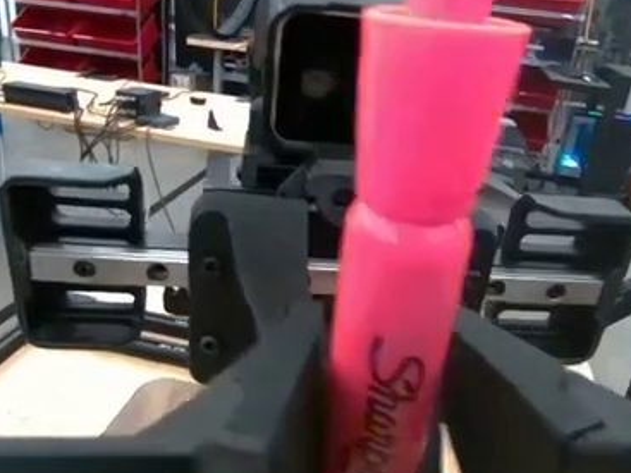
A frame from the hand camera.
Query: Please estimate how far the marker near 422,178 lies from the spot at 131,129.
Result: 78.2 in
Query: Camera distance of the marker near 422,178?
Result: 2.6 in
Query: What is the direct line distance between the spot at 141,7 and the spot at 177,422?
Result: 190.2 in
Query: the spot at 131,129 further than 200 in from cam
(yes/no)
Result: No
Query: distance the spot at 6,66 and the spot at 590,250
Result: 113.3 in
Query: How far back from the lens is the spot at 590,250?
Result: 6.9 in
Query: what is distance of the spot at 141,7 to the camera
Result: 170.9 in
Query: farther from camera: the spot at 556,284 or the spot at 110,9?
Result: The spot at 110,9
